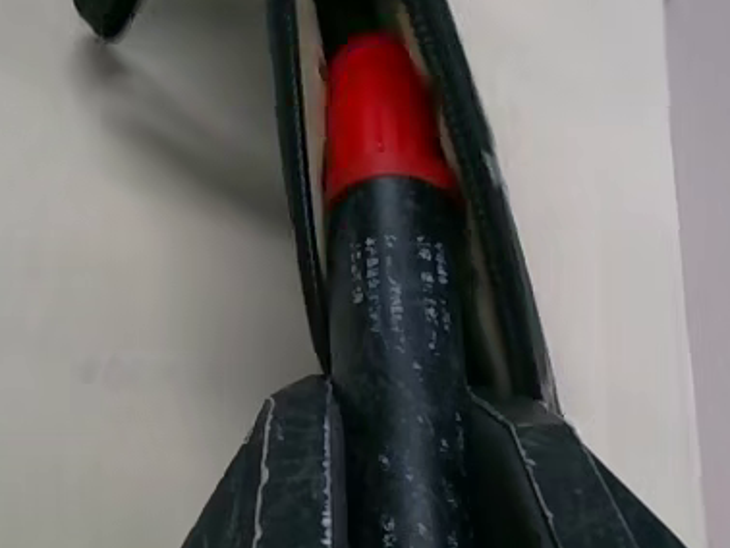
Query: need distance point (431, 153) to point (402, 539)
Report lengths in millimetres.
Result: 54 mm.
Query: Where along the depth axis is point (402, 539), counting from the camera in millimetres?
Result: 71 mm.
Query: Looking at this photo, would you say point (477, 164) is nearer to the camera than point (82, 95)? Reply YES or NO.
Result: YES.
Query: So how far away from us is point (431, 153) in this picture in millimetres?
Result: 105 mm.
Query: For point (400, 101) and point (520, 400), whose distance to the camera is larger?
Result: Point (400, 101).
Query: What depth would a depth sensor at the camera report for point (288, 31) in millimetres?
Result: 116 mm.
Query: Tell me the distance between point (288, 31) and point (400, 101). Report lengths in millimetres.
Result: 22 mm.
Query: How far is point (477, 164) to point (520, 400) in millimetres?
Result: 34 mm.
